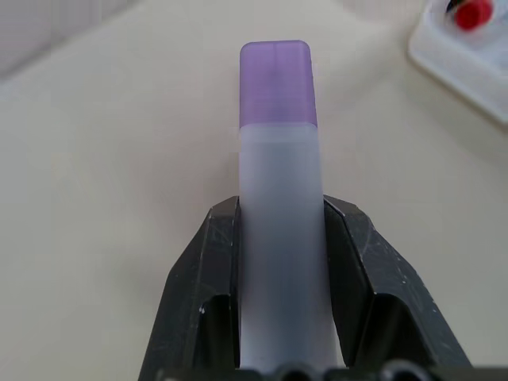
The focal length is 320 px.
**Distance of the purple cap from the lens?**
9.5 centimeters

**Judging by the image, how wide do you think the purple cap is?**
2.2 centimeters

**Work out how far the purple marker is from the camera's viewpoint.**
7.7 centimeters

